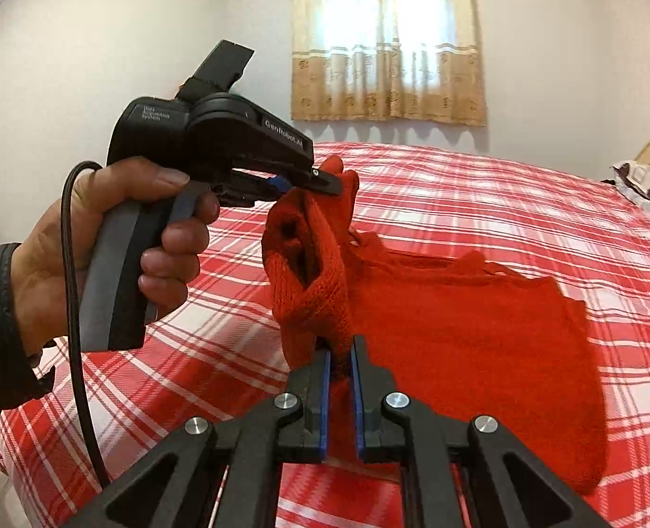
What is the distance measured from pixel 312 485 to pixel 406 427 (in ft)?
0.353

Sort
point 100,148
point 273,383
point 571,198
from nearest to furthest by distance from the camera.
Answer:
point 273,383 → point 571,198 → point 100,148

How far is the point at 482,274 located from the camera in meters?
0.278

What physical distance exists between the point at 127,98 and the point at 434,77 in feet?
7.346

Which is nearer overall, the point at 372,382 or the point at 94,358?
the point at 372,382

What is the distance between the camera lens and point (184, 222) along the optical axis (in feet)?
0.461

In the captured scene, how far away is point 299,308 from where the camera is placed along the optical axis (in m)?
0.114

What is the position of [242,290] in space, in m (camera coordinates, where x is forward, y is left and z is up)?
(0.312, 0.092, -0.029)

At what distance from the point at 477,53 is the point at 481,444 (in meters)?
2.174

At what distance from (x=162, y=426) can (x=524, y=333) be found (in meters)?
0.299

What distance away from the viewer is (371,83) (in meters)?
1.772

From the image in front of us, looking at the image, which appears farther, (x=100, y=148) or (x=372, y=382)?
(x=100, y=148)

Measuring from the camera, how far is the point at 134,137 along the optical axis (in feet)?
0.358

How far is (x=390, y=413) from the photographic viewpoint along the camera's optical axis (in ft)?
0.238

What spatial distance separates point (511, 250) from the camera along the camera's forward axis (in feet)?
1.138

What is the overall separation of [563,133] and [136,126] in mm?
2278

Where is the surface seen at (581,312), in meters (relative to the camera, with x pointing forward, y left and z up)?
(0.206, -0.262, -0.049)

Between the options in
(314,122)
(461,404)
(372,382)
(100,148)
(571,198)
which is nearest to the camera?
(372,382)

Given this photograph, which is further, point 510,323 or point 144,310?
point 510,323

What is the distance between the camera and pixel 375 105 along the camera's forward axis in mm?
1835

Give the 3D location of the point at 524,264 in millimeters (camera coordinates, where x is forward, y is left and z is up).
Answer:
(314, -260, 1)

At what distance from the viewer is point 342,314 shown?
0.115 m
